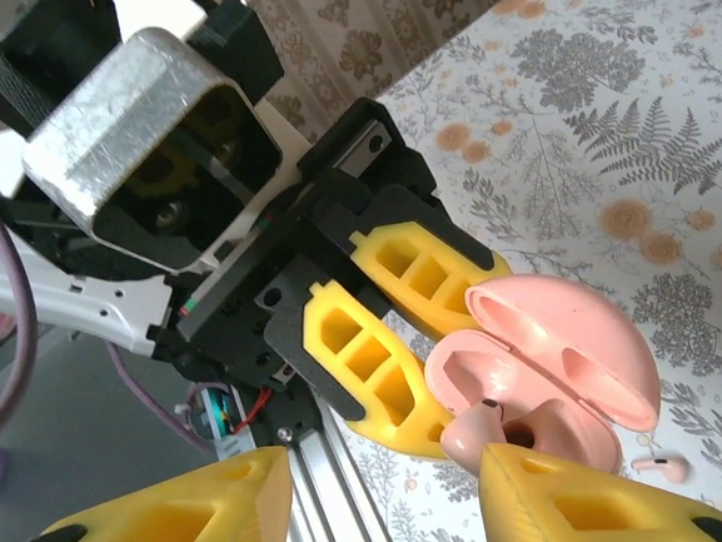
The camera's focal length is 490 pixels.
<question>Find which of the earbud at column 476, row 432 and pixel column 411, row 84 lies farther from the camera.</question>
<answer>Pixel column 411, row 84.</answer>
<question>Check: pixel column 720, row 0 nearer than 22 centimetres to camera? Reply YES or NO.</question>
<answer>NO.</answer>
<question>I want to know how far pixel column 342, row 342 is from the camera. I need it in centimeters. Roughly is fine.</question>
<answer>Around 14 centimetres.</answer>
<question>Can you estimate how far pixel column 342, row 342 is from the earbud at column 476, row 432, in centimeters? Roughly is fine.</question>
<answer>Around 5 centimetres.</answer>
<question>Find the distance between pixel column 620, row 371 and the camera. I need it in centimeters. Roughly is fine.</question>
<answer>Around 9 centimetres.</answer>
